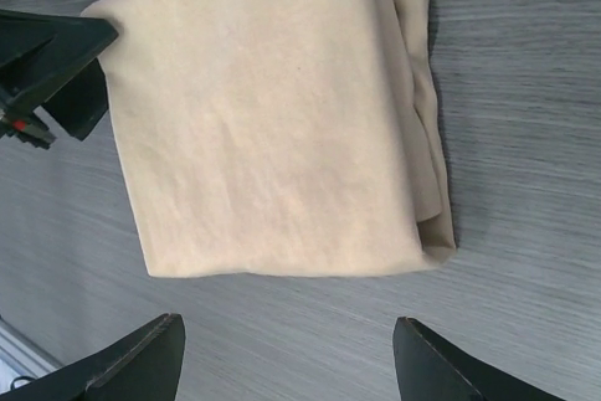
In this image, how far are the gripper's fingertips from the tan cloth at <272, 94>?
6.5 inches
